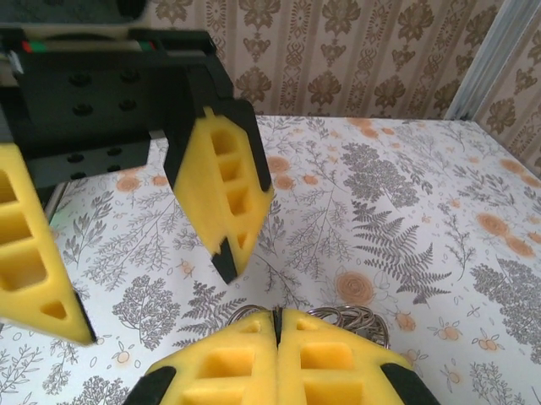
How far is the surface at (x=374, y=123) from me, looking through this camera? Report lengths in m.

About 0.610 m

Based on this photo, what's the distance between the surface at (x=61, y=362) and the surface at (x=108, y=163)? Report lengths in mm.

About 205 mm

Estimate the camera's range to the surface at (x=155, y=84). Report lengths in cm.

About 12.8 cm

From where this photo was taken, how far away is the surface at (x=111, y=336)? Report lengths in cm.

About 28.0 cm

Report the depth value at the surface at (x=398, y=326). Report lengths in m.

About 0.315 m

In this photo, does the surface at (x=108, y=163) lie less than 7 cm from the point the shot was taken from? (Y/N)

N

